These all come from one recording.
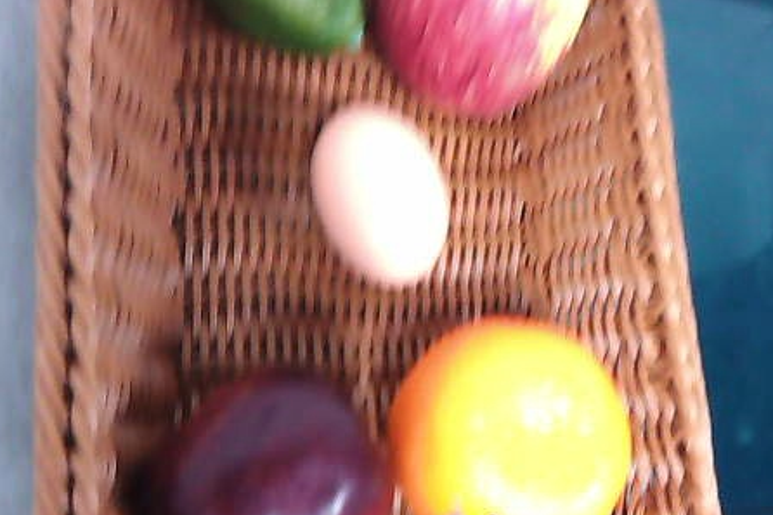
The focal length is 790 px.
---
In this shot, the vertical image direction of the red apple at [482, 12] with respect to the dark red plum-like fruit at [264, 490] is up.
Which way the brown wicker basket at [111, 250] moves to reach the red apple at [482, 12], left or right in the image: right.
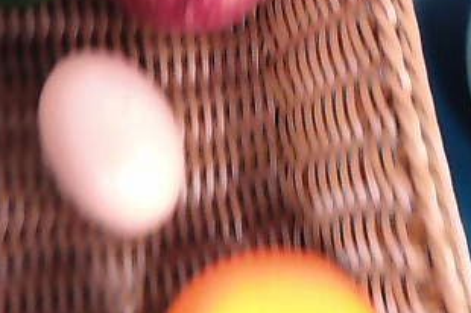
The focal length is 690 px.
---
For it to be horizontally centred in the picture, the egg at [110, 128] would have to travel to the right.
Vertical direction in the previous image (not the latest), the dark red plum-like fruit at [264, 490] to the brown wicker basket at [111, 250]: up.
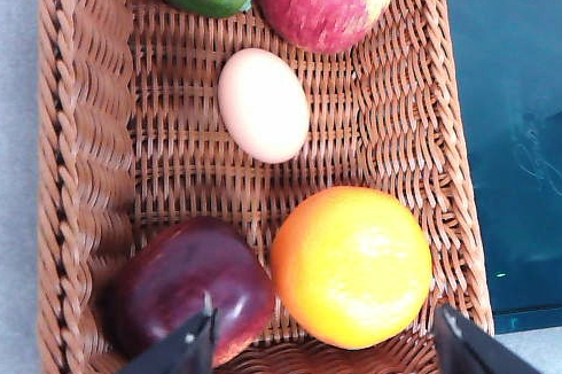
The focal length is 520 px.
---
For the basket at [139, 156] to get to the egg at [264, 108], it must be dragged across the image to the right.
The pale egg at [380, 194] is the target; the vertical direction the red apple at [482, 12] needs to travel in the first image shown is down.
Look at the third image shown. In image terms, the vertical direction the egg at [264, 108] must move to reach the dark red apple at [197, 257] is down.
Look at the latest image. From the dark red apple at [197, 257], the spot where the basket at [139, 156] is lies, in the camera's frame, 4.4cm to the left, 4.4cm up and 5.6cm forward.
